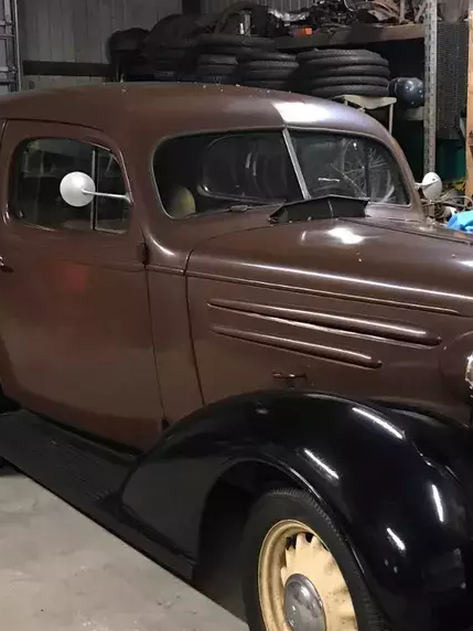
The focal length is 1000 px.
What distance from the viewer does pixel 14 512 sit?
4.43m

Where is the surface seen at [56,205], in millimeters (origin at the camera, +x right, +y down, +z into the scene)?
(-720, -438, 4121)

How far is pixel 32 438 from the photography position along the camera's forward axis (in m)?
4.12

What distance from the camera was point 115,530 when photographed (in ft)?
10.8

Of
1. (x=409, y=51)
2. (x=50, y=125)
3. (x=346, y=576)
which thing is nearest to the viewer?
(x=346, y=576)

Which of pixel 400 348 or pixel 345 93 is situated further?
pixel 345 93

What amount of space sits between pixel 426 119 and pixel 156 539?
19.1ft

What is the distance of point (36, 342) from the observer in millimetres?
4229

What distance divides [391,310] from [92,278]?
144 cm

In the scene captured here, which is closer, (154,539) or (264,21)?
(154,539)

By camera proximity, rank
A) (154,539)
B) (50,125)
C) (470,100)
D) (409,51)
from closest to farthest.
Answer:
(154,539) < (50,125) < (470,100) < (409,51)

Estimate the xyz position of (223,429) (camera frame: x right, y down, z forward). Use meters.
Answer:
(-0.04, 0.32, 2.82)

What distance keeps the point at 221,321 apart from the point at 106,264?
644mm

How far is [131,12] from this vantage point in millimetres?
13078

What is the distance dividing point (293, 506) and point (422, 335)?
0.59 m

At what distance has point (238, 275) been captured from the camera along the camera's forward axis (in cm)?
325

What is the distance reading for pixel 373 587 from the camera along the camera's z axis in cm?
229

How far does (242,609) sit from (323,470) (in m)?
1.23

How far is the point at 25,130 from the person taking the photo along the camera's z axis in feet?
14.1

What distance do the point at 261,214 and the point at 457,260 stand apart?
3.10ft

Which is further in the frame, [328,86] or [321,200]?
[328,86]

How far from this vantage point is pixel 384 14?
878cm

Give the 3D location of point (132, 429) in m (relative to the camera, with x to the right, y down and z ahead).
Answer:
(-0.40, 0.44, 3.86)
